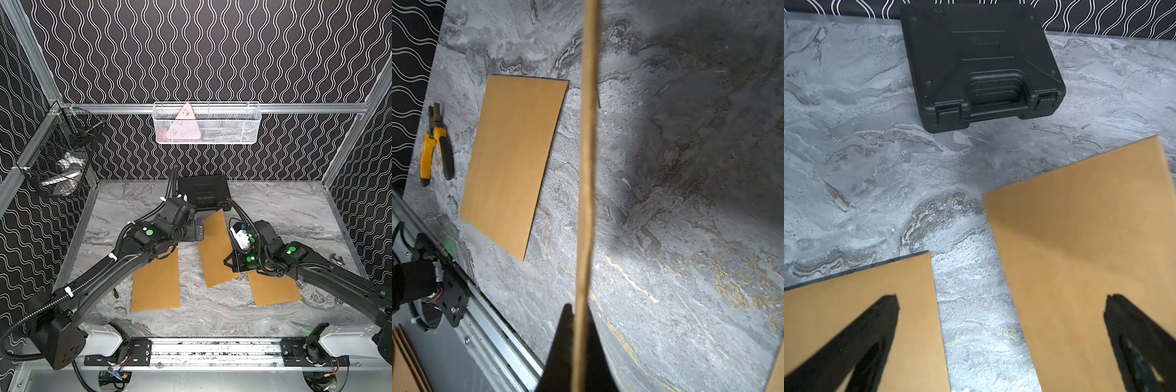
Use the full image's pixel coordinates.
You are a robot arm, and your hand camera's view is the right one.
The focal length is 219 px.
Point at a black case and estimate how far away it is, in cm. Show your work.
Pixel: (980, 67)
Edge pixels: (910, 70), (1050, 48)
Span in pixels = √((1050 - 910)² + (70 - 48)²) = 142 px
Real span ≈ 22.6 cm
Distance = focal length × real span / span in pixels = 219 × 22.6 / 142 = 34.9 cm
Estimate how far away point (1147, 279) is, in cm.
16.0
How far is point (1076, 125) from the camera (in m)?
0.417
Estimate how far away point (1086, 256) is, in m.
0.187
